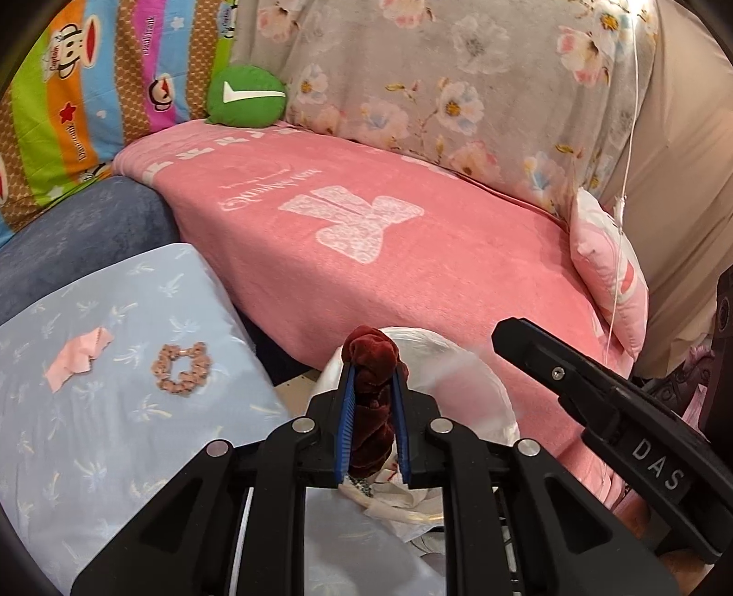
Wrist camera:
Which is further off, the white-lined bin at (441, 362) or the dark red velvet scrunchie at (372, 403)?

white-lined bin

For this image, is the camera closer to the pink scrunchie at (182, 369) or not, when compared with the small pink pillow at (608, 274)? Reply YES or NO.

YES

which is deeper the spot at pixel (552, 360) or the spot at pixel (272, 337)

spot at pixel (272, 337)

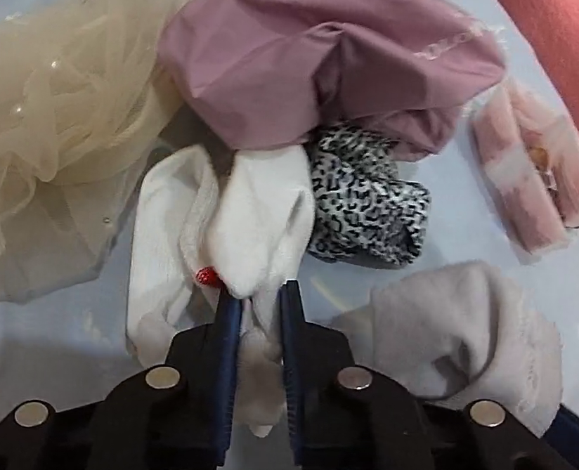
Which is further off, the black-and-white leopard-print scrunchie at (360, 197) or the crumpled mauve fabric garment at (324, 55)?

black-and-white leopard-print scrunchie

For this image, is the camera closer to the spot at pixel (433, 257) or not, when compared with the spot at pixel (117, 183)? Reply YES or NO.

NO

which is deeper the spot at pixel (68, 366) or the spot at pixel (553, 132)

spot at pixel (553, 132)

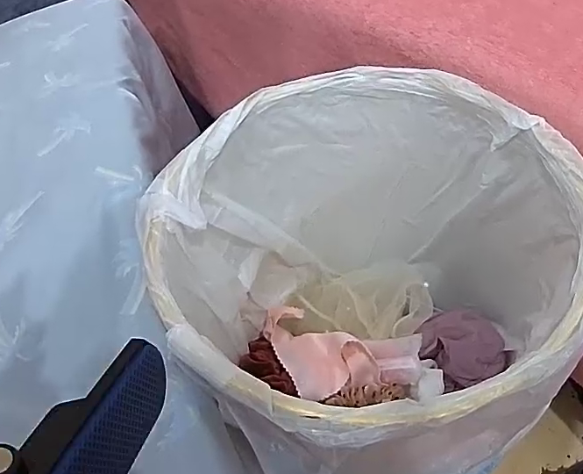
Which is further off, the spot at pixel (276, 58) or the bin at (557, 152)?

spot at pixel (276, 58)

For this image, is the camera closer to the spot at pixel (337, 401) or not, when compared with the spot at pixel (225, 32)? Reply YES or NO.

YES

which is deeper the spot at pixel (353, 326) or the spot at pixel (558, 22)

spot at pixel (353, 326)

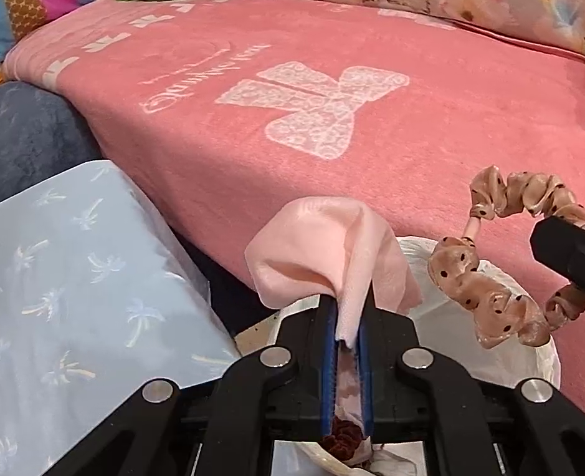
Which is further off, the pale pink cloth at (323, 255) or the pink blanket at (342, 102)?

pink blanket

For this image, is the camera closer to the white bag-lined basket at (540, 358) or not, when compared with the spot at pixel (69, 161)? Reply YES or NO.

YES

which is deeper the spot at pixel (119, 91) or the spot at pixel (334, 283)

spot at pixel (119, 91)

